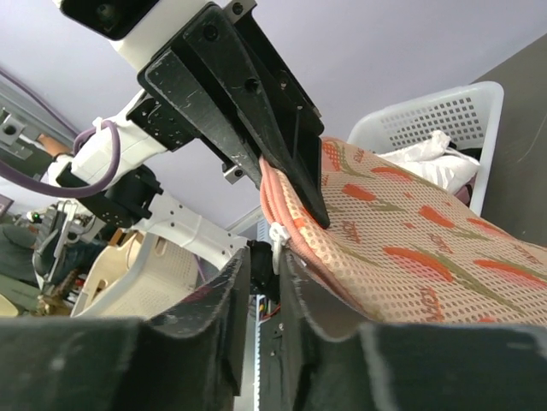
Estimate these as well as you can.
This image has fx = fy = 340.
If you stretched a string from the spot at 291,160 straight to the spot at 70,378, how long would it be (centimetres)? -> 15.0 centimetres
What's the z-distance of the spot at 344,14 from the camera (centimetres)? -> 62.7 centimetres
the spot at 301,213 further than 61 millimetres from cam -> yes
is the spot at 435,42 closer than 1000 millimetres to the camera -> yes
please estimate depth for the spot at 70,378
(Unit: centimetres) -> 3.0 centimetres
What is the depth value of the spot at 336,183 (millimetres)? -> 216 millimetres
